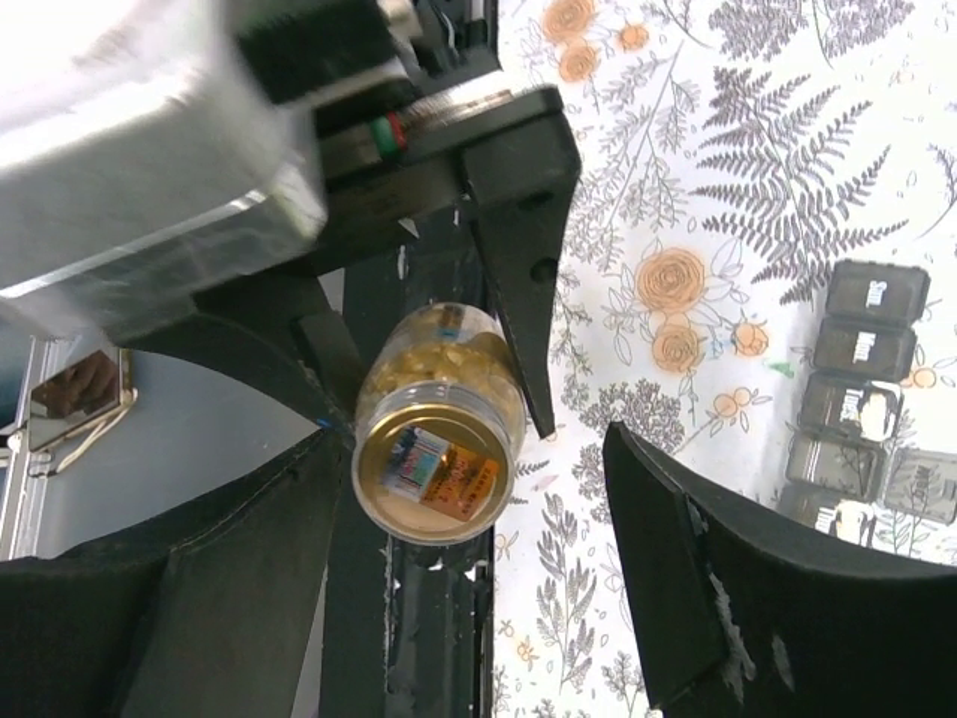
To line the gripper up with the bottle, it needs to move 0.8 centimetres left.
